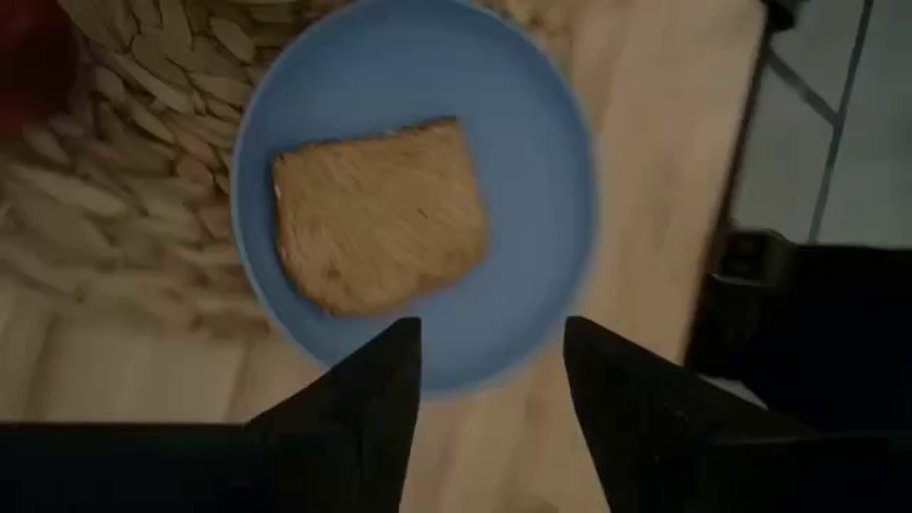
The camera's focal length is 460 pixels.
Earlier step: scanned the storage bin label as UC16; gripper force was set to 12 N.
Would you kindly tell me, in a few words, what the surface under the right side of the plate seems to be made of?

Light wood, or a wood-look material

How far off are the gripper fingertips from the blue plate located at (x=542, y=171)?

Approx. 0.184 m

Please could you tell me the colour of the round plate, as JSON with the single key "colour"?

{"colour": "blue"}

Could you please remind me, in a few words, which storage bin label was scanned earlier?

UC16

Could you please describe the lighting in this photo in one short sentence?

The photo is dimly lit and looks quite dark overall.

